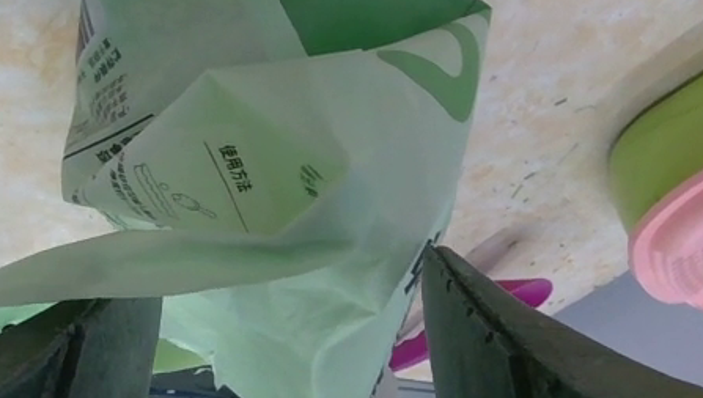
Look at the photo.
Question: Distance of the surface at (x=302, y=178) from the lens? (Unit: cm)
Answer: 14.3

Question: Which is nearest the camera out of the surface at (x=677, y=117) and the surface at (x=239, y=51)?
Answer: surface at (x=239, y=51)

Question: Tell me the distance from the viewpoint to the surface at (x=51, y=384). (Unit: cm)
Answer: 8.1

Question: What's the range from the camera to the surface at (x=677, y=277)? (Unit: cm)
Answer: 56.8

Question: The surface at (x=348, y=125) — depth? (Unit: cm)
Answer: 14.5

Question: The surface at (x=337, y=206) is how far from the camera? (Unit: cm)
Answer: 14.1

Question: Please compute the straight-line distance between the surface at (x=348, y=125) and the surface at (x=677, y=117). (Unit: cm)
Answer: 43.1

